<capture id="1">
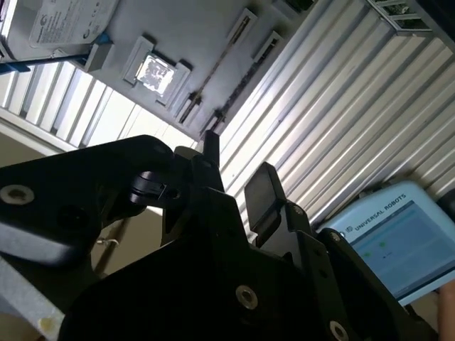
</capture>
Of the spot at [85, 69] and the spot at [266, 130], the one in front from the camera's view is the spot at [85, 69].
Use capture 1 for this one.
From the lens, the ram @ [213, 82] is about 33 cm away.
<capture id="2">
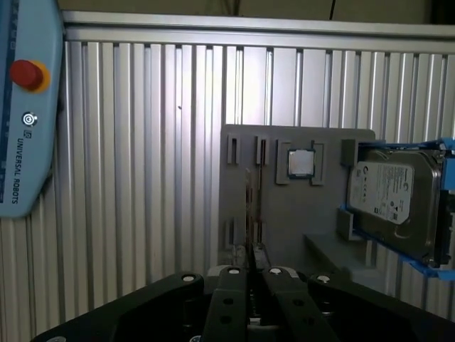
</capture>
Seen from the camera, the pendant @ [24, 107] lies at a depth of 33 cm.
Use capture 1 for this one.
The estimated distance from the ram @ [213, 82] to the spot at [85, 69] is 14 cm.
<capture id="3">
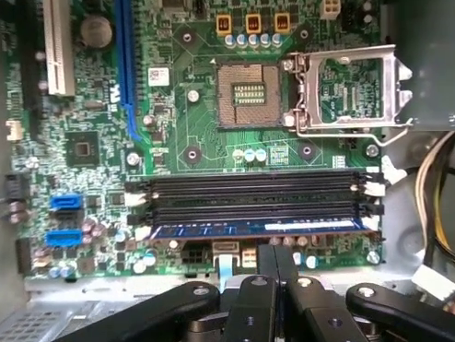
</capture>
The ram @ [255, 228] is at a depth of 23 cm.
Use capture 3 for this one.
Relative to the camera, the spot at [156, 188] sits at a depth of 24 cm.
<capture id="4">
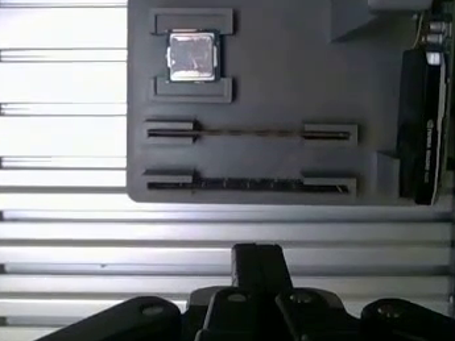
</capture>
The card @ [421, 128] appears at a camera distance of 30 cm.
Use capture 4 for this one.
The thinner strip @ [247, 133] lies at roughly 37 cm from the camera.
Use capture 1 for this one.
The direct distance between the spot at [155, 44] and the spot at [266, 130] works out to 17 cm.
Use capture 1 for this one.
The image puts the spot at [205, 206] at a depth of 9 cm.
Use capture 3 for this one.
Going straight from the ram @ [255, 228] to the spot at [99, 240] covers 11 cm.
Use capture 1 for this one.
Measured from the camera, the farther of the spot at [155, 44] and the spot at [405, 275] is the spot at [405, 275].
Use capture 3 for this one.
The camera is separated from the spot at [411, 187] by 25 cm.
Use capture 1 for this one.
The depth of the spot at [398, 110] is 35 cm.
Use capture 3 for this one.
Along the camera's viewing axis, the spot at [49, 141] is 24 cm out.
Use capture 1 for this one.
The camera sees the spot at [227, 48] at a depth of 31 cm.
